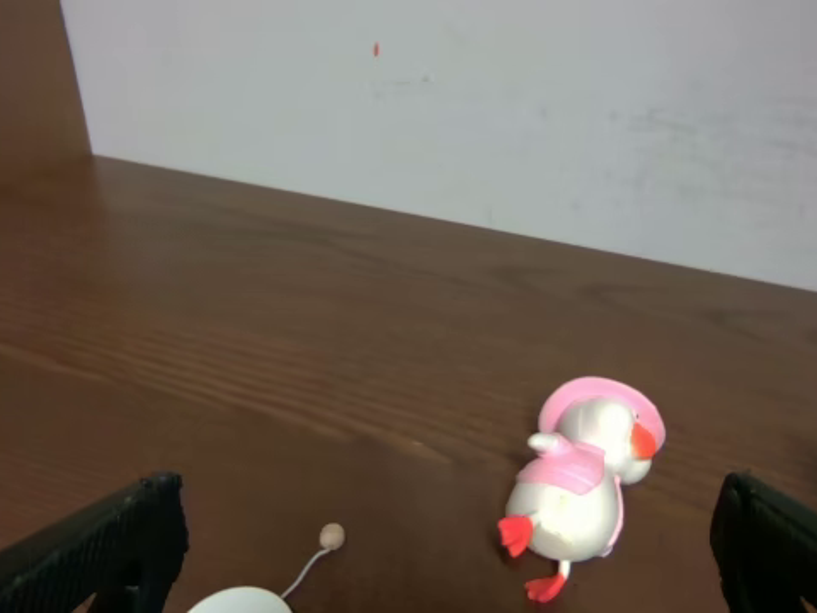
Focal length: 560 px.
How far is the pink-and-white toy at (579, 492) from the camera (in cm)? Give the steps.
True size ≈ 5.0 cm
Opposite edges: (525, 466), (622, 513)
Size in pixels = √((622 - 525)² + (513 - 466)²) = 108 px
Distance = focal length · true size / size in pixels = 560 · 5.0 / 108 = 25.9 cm
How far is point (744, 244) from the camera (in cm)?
57.6
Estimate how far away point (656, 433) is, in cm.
29.9
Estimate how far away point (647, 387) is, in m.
0.408
